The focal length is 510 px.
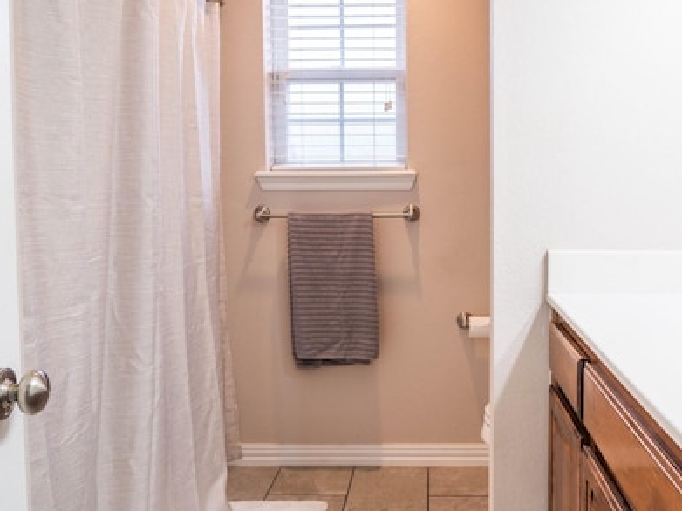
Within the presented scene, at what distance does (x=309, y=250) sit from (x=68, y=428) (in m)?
0.97

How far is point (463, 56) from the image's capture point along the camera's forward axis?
1838mm

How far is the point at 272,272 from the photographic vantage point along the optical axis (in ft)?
6.86

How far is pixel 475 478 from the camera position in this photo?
77.6 inches

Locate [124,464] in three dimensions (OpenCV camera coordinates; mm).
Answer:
(-519, 511, 1432)

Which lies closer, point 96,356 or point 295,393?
point 96,356

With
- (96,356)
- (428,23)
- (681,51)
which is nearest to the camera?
(681,51)

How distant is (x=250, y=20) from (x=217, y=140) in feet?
1.65

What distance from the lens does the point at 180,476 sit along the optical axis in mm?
1622

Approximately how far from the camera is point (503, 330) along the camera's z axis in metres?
1.19

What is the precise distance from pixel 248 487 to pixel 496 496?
1.10 metres

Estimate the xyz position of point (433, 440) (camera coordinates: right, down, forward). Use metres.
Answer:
(0.38, 0.73, 2.07)

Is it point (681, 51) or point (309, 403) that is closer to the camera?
point (681, 51)

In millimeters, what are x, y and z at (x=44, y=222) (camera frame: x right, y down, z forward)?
(-563, -71, 1105)

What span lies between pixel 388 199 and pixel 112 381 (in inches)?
41.6

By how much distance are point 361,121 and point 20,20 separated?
46.8 inches

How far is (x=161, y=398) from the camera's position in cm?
151

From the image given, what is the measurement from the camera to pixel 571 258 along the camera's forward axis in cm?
113

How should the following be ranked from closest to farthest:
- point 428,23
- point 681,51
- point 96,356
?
point 681,51 < point 96,356 < point 428,23

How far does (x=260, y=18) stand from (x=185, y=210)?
84cm

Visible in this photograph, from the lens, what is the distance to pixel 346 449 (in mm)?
2128

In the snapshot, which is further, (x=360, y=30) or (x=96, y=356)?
(x=360, y=30)

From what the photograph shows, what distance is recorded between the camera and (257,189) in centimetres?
205
